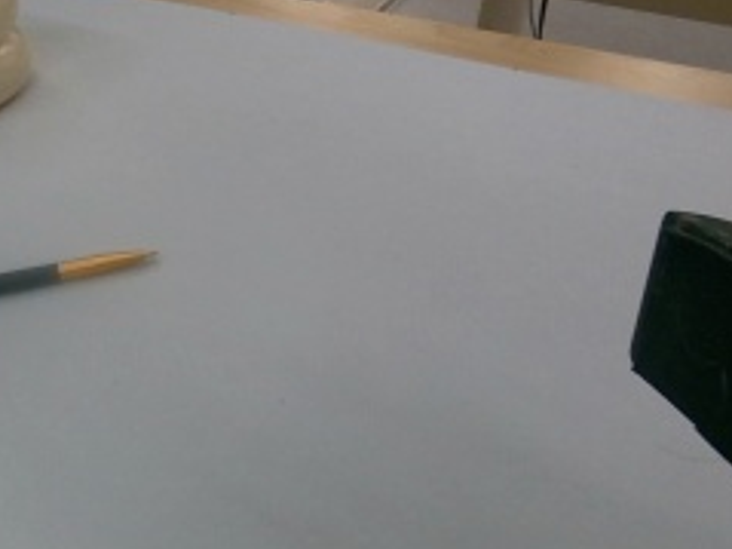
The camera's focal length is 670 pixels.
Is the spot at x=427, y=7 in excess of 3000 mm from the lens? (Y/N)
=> N
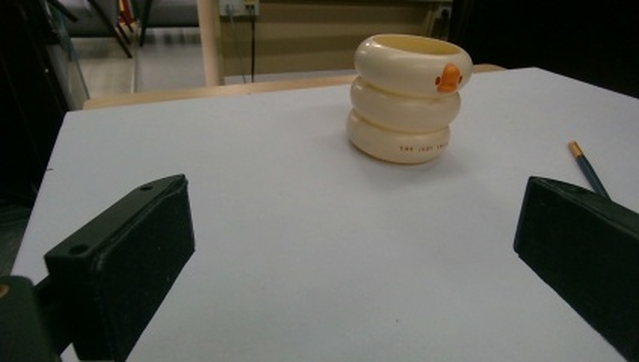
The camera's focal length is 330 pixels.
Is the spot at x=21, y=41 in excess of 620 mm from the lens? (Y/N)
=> Y
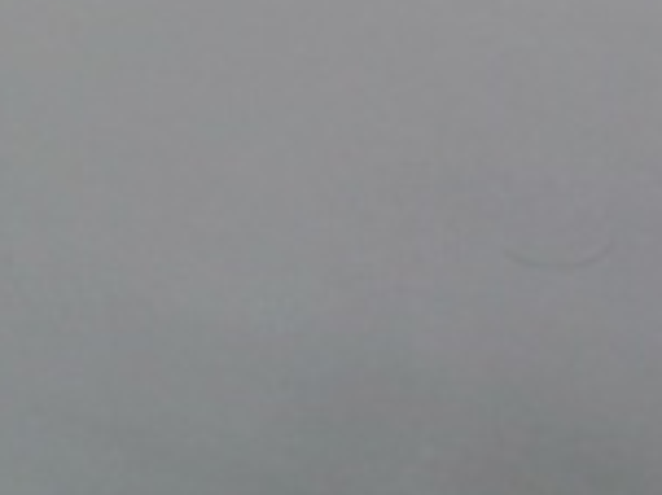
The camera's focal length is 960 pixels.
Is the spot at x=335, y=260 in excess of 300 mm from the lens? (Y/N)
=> N
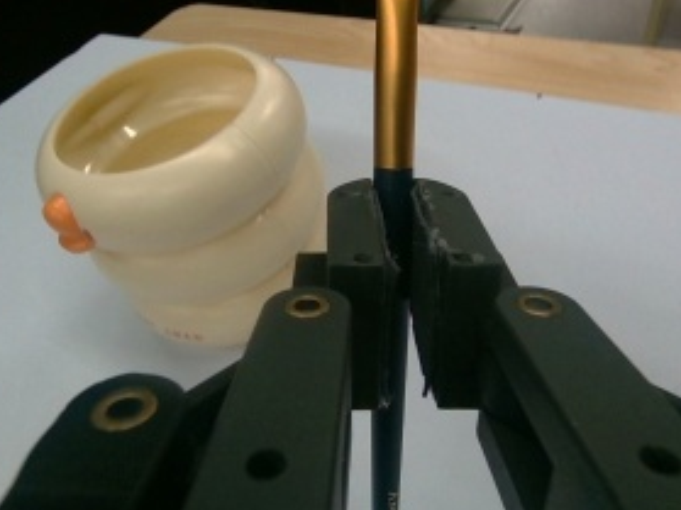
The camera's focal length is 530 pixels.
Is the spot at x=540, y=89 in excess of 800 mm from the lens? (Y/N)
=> N
